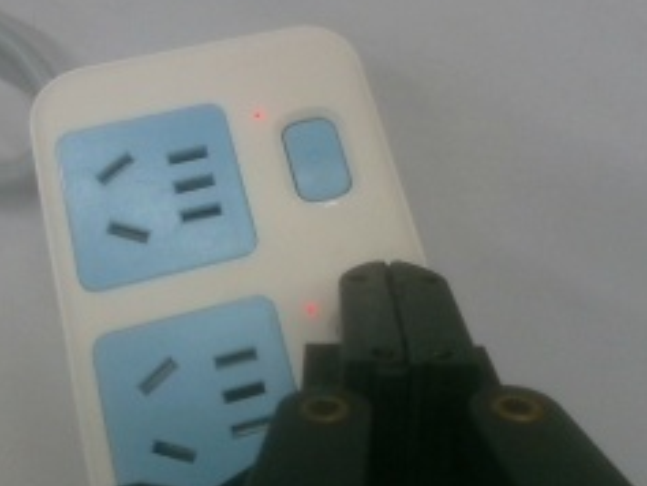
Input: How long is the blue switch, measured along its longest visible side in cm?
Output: 1.7 cm
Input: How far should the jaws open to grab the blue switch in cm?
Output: 1.1 cm
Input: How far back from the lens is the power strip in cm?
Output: 11.8 cm
